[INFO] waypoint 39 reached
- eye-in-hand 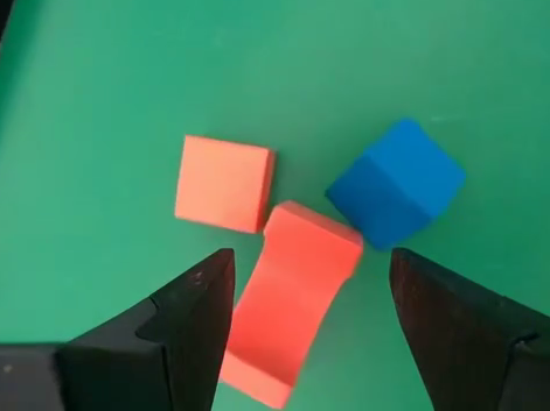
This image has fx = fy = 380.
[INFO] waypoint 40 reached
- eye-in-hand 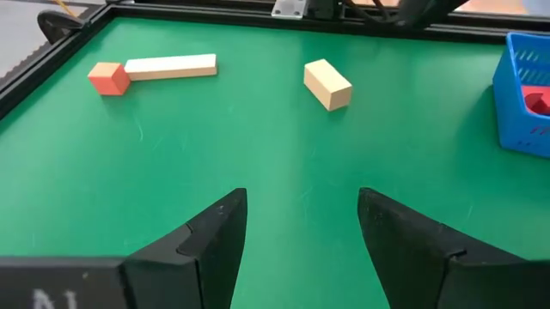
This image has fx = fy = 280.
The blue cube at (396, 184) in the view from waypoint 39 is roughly 37 mm across.
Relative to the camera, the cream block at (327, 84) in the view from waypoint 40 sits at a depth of 317 mm.
